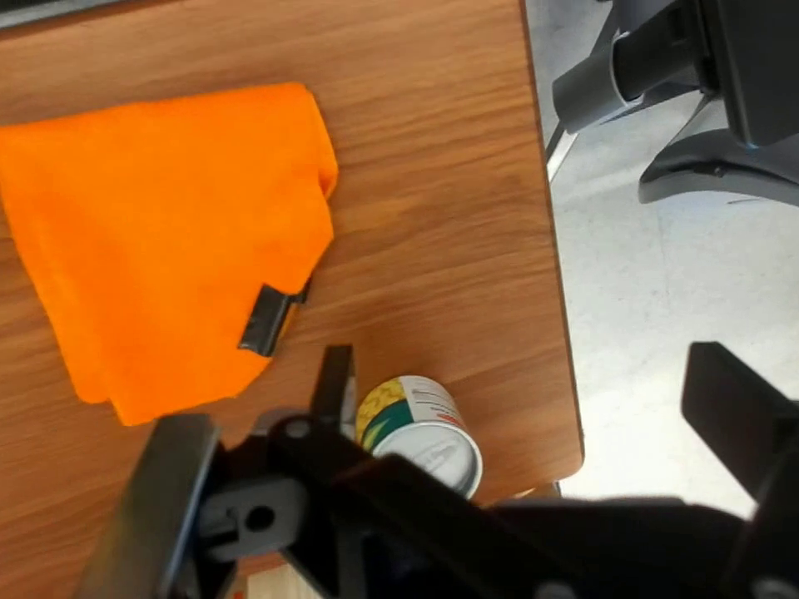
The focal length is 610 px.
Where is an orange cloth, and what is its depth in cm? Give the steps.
Position in the image: (166, 192)
Opposite edges: (35, 285), (328, 196)
Size in the image = √((328 - 35)² + (285 - 196)²) = 306 px
Physical size ≈ 15.6 cm
Depth = focal length × physical size / size in the image = 610 × 15.6 / 306 = 31.1 cm
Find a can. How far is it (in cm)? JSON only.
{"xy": [407, 423], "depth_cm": 33.0}
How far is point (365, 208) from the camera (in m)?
0.342
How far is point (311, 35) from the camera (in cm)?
30.9
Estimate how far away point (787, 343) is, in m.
1.391
